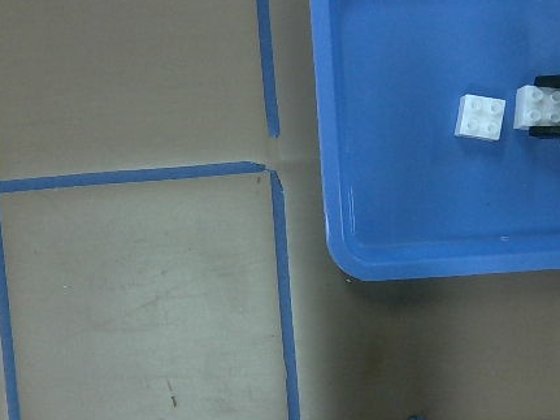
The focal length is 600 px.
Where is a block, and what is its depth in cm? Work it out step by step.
Location: (480, 115)
Endpoints: (458, 114), (502, 120)
Span in pixels = √((502 − 458)² + (120 − 114)²) = 44 px
Actual span ≈ 3.6 cm
Distance = focal length × actual span / span in pixels = 600 × 3.6 / 44 = 49.1 cm
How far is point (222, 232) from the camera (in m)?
0.509
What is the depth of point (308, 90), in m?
0.502
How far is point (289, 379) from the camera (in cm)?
51.5
